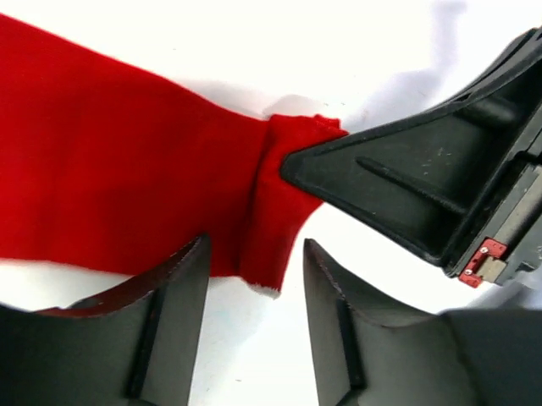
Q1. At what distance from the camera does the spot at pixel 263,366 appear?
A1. About 0.211 m from the camera.

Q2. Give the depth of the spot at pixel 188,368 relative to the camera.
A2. The camera is 0.110 m from the spot at pixel 188,368.

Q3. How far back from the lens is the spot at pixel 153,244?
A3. I'd estimate 0.148 m.

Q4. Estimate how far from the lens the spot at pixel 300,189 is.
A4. That's 0.157 m.

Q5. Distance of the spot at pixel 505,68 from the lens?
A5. Close to 0.122 m.

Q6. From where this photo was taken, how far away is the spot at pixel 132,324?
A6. I'd say 0.066 m.

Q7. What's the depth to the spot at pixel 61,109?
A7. Roughly 0.118 m from the viewpoint.

